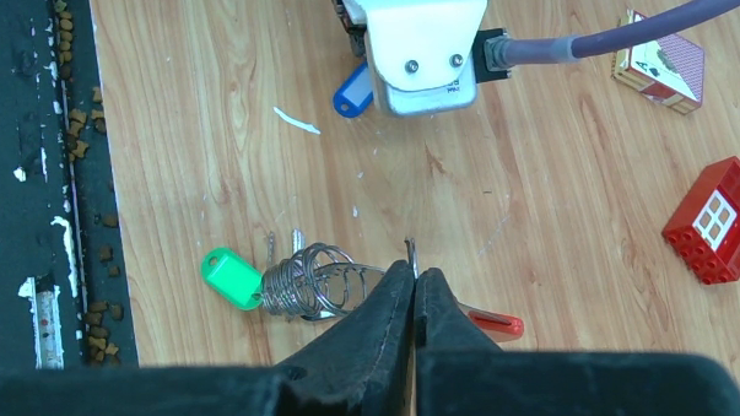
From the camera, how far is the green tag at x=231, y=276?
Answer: It's roughly 29.4 cm from the lens.
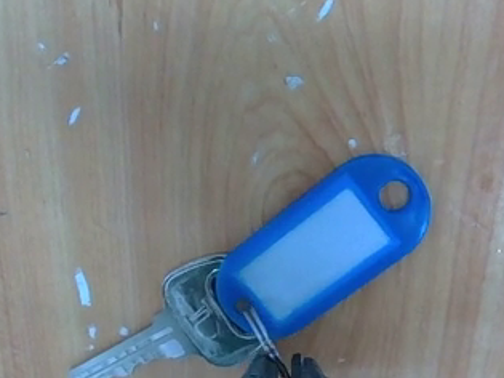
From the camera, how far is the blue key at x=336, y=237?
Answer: It's roughly 13.6 cm from the lens.
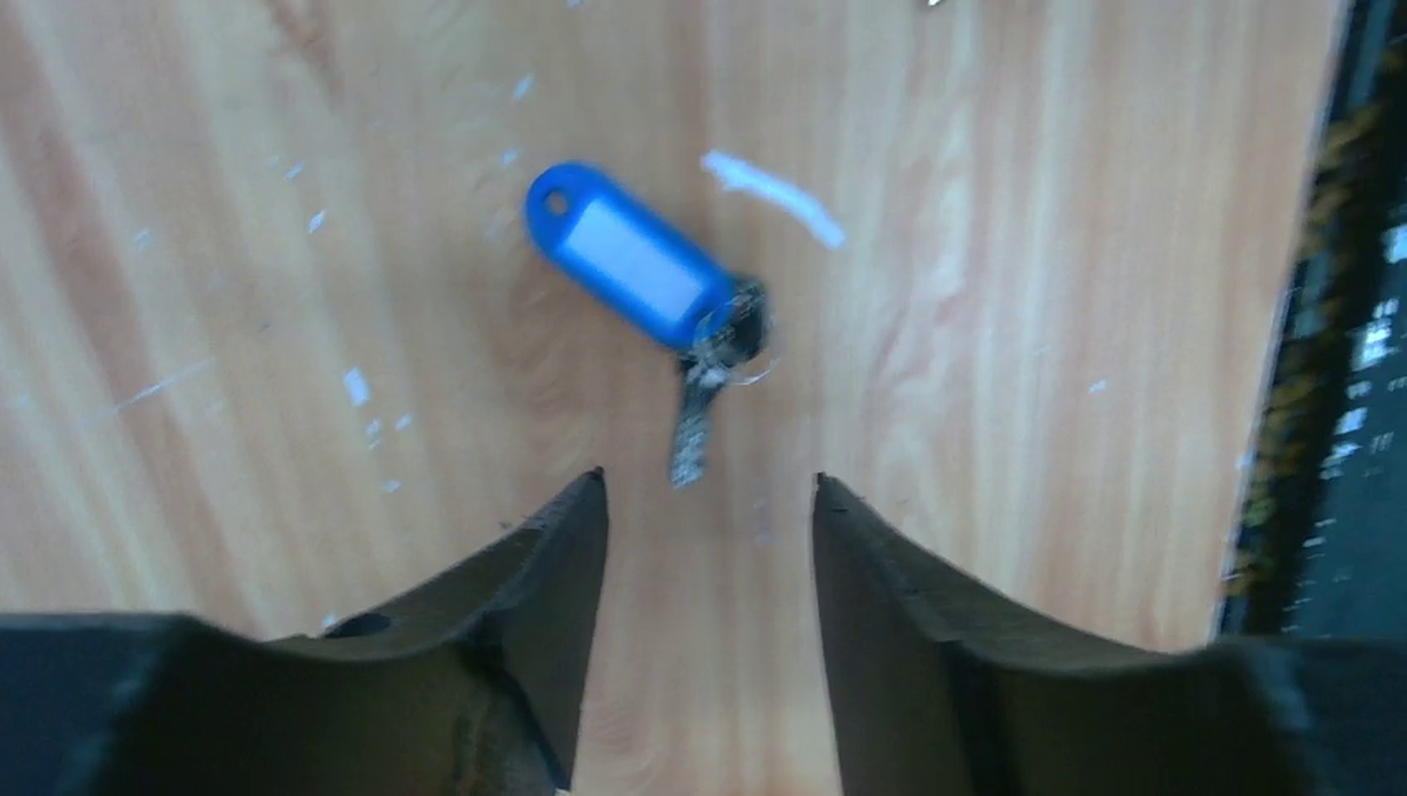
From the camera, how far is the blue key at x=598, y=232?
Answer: It's roughly 14.6 cm from the lens.
